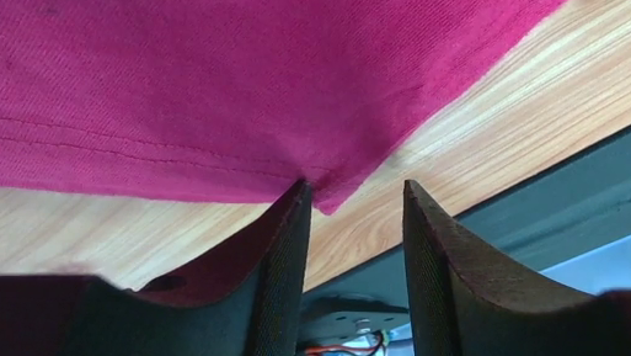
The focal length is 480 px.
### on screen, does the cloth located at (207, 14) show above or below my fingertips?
above

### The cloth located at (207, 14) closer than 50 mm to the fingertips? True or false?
false

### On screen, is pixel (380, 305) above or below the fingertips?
below

